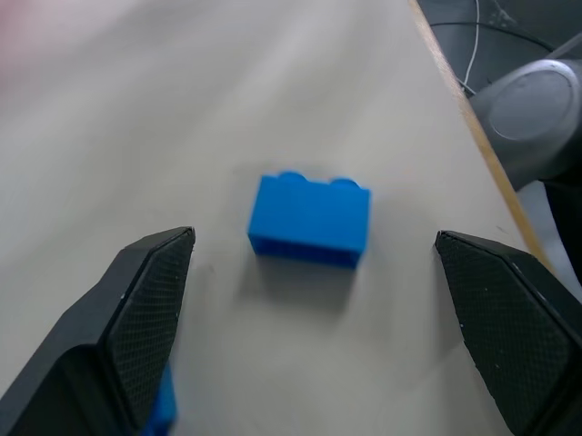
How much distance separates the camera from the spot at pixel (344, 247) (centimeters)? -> Estimated at 8.9 cm.
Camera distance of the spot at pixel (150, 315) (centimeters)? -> 7.1 cm, roughly.
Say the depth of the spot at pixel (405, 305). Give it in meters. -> It's 0.097 m away.
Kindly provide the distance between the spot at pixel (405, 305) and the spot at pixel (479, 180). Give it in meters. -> Straight line: 0.048 m.
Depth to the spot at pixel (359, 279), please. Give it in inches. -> Roughly 4.0 in.
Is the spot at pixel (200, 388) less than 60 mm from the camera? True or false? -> false
